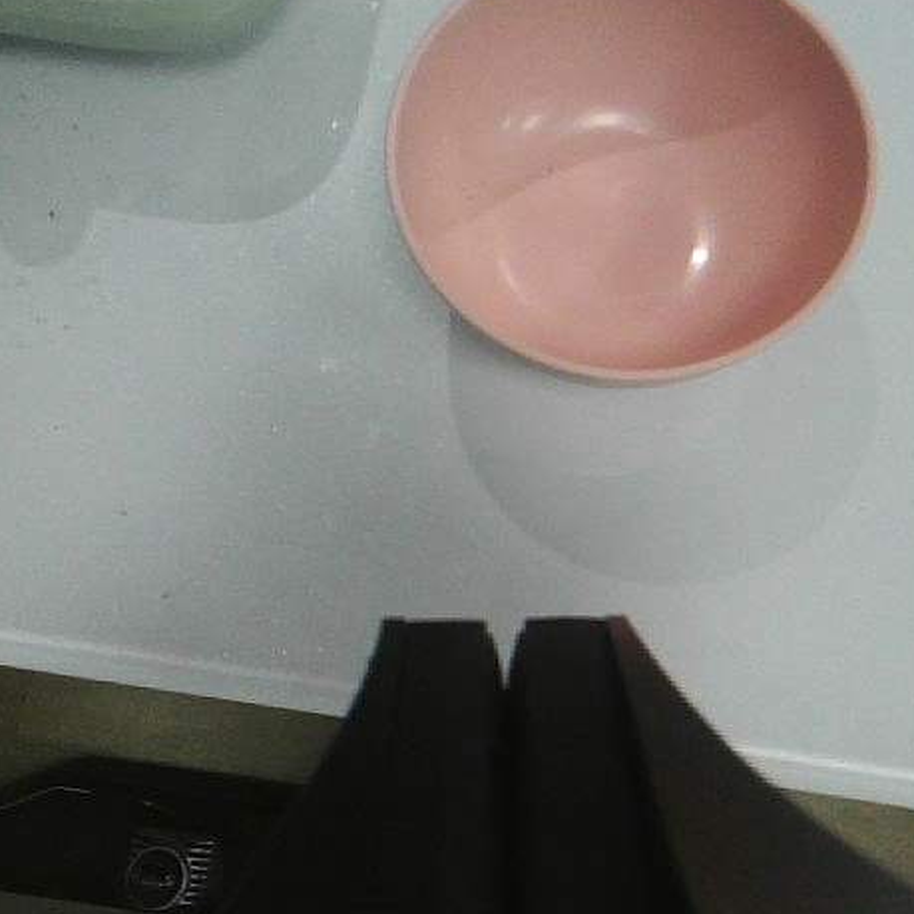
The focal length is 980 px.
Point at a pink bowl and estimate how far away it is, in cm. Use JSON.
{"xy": [634, 158], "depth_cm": 31.4}
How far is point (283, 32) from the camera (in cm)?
34.7
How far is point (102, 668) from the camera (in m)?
0.296
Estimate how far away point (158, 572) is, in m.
0.303
